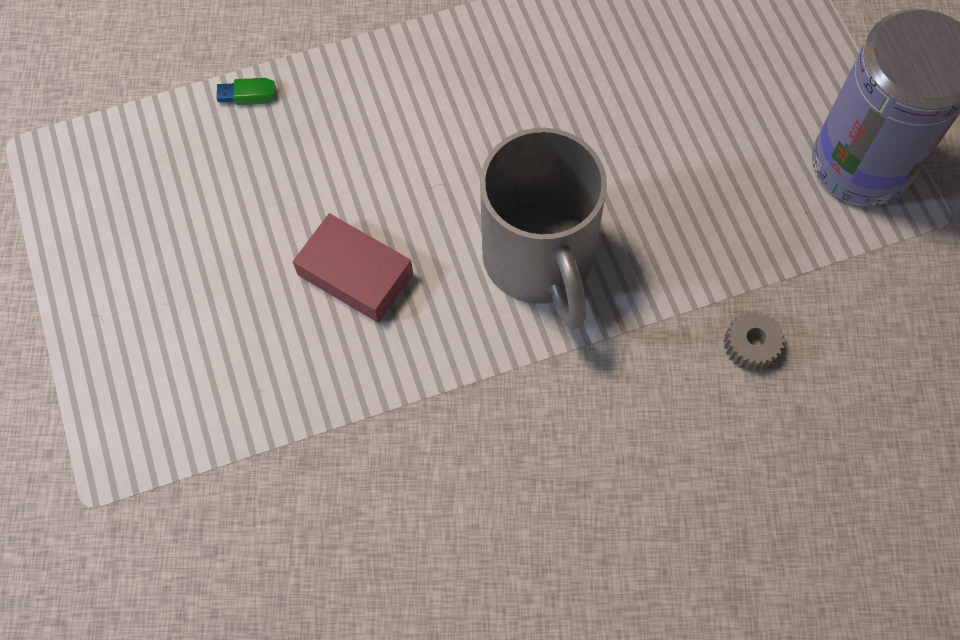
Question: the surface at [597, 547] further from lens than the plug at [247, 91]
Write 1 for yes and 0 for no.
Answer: 0

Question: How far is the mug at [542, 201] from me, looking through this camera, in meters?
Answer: 0.717

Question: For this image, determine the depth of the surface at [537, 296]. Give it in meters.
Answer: 0.688

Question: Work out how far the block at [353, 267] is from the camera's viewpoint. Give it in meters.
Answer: 0.687

